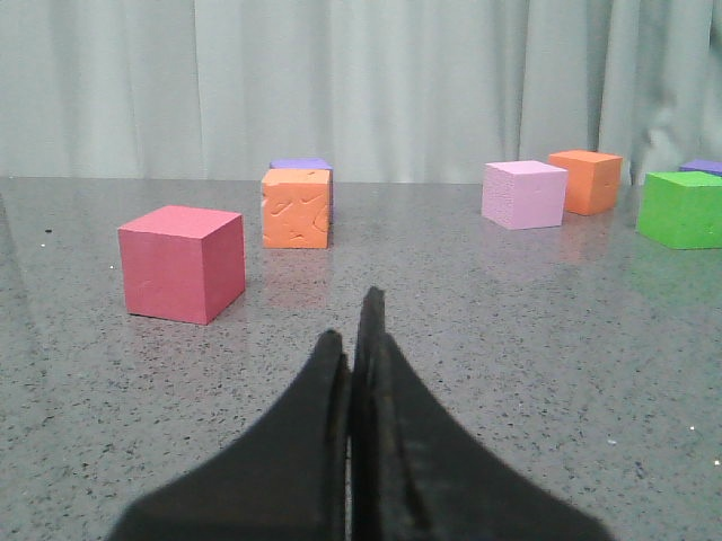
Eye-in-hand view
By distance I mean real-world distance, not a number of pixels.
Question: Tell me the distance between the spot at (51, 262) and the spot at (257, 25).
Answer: 0.413 m

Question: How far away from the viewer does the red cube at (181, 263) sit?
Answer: 0.355 m

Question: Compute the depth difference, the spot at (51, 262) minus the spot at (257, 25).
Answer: -0.252 m

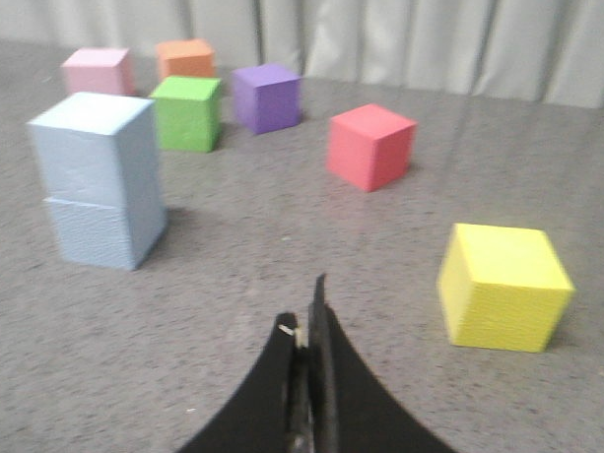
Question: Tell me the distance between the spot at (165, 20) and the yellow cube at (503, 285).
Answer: 0.662 m

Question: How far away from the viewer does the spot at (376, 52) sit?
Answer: 0.707 m

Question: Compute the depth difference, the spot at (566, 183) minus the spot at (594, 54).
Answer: -0.127 m

